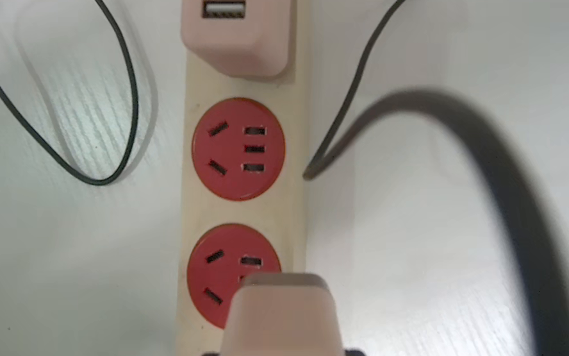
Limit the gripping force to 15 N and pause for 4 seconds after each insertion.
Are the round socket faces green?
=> No, they're red.
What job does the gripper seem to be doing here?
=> It seems to be plugging a charger into a power strip or unplugging it.
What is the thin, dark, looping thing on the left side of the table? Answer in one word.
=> Cable
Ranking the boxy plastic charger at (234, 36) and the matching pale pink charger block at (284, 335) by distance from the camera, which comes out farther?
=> the boxy plastic charger
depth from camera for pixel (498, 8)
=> 18.0 cm
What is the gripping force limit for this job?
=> 15 N
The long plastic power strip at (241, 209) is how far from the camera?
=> 16.0 cm
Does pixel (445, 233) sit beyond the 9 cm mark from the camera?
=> yes
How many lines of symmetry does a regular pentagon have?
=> A regular pentagon has five lines of symmetry.
